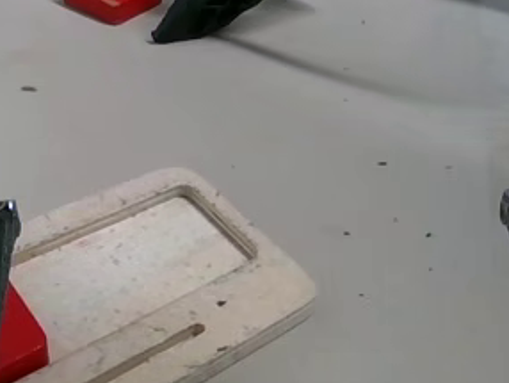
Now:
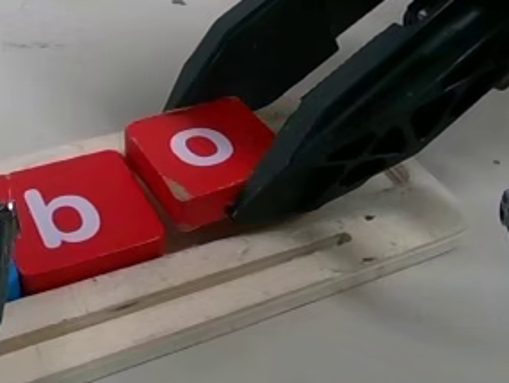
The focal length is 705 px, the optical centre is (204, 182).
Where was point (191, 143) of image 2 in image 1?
moved
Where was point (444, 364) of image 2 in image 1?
out of view
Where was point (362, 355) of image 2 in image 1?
out of view
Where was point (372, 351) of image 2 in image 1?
out of view
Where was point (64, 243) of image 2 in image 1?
out of view
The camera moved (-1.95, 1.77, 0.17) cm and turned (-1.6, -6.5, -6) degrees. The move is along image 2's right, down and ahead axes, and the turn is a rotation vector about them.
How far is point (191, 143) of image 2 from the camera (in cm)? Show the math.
Same point in image 1: it moved, so can't triangulate
Depth by eye ≈ 16.6 cm
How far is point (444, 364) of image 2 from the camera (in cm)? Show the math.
Same point in image 1: out of view, so can't triangulate
Depth by eye ≈ 14.5 cm
